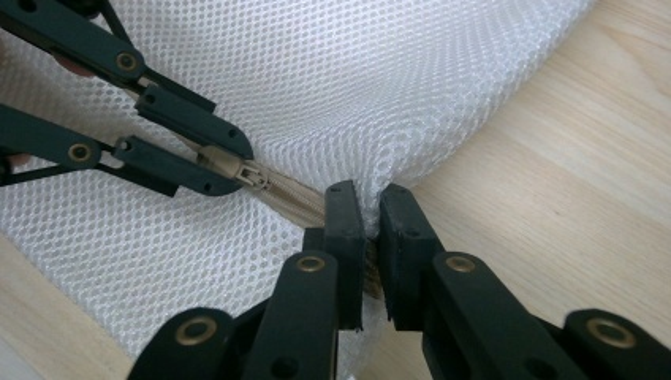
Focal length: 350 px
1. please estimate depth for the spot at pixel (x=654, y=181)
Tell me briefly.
Depth: 0.140 m.
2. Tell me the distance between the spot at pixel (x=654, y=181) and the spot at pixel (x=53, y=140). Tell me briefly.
Around 0.222 m, point to point.
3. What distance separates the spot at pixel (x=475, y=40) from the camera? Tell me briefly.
The depth is 0.139 m.
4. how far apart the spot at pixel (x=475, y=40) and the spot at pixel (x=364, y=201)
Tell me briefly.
Straight line: 0.090 m.
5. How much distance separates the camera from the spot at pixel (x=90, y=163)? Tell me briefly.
I'd estimate 0.113 m.
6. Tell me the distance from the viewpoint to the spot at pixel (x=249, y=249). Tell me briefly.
0.125 m, roughly.
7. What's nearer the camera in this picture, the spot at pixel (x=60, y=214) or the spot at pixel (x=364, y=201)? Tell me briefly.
That would be the spot at pixel (x=364, y=201).
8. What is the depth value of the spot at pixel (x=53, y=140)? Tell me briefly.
Approximately 0.107 m.
